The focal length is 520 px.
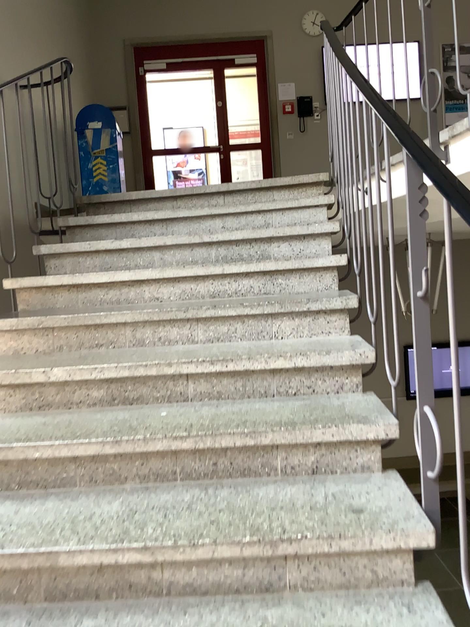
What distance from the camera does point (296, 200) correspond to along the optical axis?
307 cm

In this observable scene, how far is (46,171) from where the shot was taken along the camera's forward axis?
3143mm

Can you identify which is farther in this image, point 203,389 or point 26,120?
point 26,120

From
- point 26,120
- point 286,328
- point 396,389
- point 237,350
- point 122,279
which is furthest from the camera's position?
point 26,120

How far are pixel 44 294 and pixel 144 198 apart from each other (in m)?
0.96

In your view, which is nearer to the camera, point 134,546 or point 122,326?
point 134,546

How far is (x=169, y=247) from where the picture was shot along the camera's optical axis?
105 inches

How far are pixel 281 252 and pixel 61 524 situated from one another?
1.60 m

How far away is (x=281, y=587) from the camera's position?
1243 mm

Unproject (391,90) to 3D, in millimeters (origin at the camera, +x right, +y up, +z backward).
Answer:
(795, 1088, -2627)

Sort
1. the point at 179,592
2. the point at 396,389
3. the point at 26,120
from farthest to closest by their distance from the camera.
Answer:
the point at 26,120 > the point at 396,389 > the point at 179,592

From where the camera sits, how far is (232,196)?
3.18 meters

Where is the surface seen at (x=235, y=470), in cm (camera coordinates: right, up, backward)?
(0, -49, -155)

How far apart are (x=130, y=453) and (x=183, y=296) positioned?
0.85m

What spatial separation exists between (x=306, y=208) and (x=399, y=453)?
68.3 inches

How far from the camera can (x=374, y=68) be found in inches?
109

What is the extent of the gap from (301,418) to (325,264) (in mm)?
1017

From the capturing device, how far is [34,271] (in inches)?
122

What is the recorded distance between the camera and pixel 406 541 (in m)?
1.24

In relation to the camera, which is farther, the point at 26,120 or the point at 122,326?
the point at 26,120

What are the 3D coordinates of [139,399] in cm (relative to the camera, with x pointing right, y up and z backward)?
(-33, -33, -184)

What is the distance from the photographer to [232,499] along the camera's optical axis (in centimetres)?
141

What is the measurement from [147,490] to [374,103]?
3.84 ft
